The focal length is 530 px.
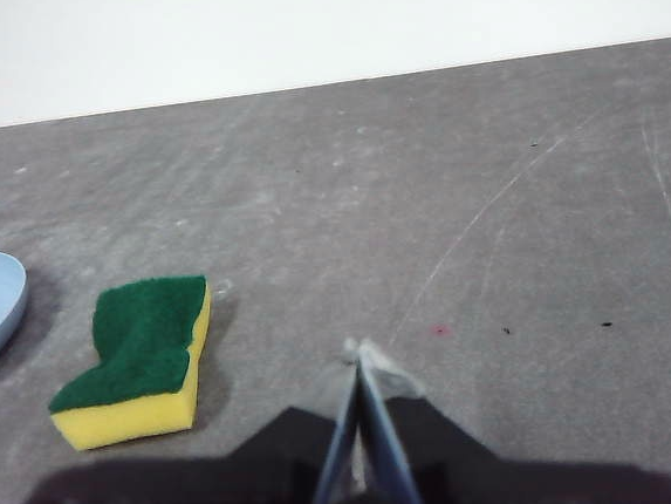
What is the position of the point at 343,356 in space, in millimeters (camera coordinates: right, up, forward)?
(5, -61, 304)

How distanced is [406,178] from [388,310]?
0.601 ft

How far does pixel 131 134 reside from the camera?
729mm

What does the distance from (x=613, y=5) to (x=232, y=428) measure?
0.71 m

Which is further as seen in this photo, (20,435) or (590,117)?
(590,117)

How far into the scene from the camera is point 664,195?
381mm

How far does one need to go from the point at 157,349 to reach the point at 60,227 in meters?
0.29

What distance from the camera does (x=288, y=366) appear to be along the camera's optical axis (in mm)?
306

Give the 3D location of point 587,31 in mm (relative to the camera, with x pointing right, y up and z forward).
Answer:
(337, 296, 698)

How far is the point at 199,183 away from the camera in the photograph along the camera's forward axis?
21.63 inches

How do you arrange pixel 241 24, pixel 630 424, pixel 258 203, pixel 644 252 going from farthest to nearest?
1. pixel 241 24
2. pixel 258 203
3. pixel 644 252
4. pixel 630 424

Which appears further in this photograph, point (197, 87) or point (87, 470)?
point (197, 87)

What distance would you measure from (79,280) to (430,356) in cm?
29.2

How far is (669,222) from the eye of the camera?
354 mm

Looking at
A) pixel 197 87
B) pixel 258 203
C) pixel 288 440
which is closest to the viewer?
pixel 288 440

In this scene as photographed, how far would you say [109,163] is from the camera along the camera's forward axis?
0.64 metres

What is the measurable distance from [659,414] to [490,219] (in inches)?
7.49

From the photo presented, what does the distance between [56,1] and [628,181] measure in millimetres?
764

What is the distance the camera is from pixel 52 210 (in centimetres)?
55.4

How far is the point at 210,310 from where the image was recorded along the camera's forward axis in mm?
365

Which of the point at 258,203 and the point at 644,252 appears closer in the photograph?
the point at 644,252

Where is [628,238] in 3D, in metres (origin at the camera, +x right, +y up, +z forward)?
(0.196, 0.009, 0.347)

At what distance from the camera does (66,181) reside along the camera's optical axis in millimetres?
617
